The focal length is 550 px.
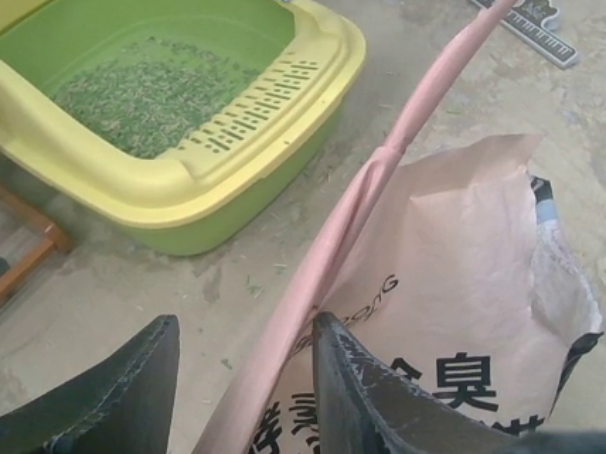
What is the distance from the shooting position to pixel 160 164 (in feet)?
1.230

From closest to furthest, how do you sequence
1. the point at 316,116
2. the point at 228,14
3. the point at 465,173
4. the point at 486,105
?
the point at 465,173
the point at 316,116
the point at 486,105
the point at 228,14

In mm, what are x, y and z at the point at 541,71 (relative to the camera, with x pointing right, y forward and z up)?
(234, 552, 153)

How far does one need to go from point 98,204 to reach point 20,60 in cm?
29.1

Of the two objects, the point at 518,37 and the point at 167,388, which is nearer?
the point at 167,388

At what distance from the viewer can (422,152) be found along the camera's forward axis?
0.506m

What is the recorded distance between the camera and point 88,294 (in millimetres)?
449

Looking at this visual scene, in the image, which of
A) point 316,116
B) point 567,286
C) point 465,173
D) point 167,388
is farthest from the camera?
point 316,116

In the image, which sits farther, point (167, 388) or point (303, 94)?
point (303, 94)

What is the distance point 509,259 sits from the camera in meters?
0.182

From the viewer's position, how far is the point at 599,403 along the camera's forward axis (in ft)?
1.187

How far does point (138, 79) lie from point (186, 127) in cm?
10.4

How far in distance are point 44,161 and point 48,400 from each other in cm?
37.5

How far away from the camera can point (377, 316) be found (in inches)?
7.25

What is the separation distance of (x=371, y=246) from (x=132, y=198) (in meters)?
0.257

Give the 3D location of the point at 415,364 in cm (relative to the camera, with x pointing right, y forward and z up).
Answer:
(3.9, 19.5, -4.8)

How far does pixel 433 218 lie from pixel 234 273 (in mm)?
293

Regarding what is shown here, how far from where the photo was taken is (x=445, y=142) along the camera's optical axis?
1.673ft

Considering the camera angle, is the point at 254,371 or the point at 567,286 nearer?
the point at 254,371

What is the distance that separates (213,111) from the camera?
0.560m

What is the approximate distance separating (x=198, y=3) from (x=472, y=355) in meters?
0.526

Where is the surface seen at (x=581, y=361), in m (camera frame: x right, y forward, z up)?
(0.188, 0.379, -0.091)

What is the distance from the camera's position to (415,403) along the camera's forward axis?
0.285 ft
